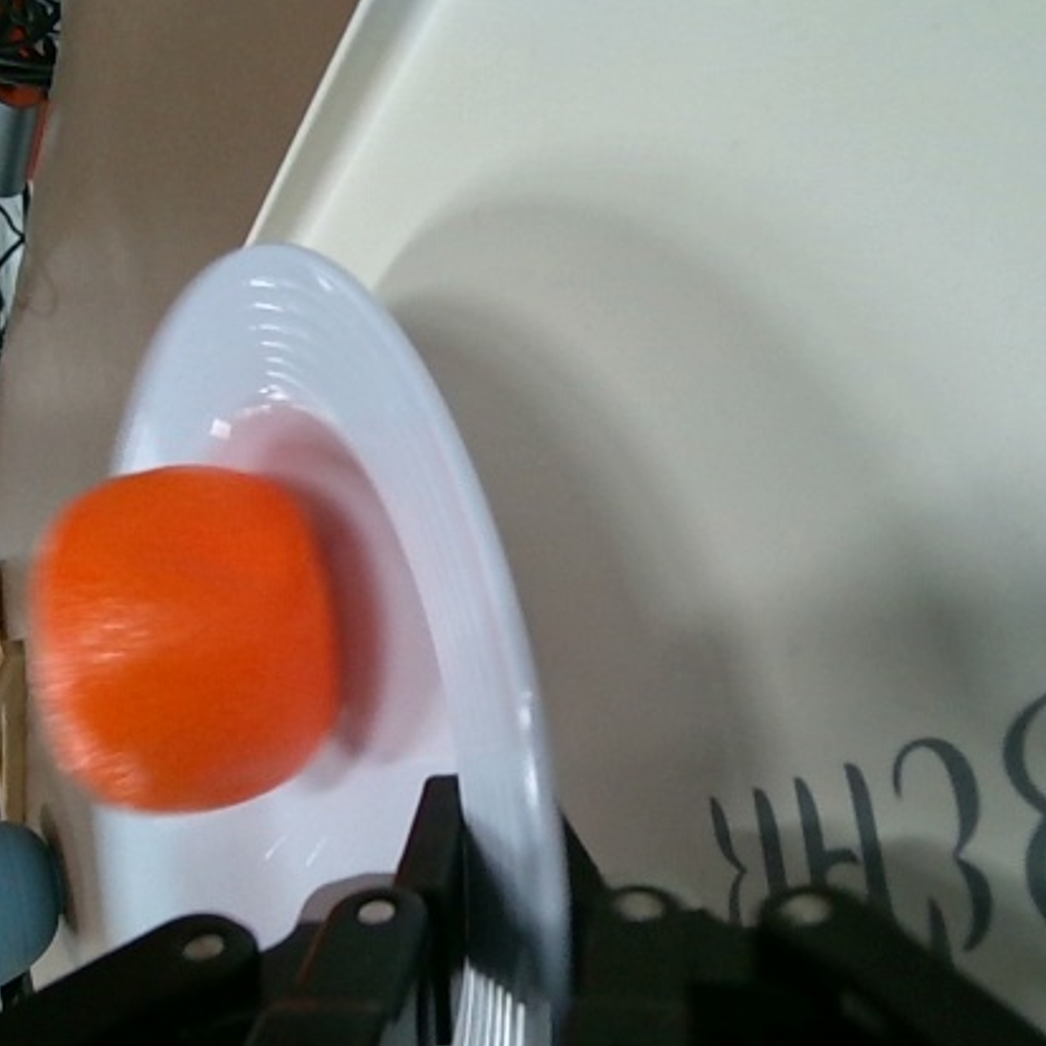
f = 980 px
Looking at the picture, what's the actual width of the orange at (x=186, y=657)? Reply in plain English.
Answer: I'd put it at 0.065 m.
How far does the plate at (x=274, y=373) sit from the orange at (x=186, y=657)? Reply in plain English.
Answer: The distance is about 0.064 m.
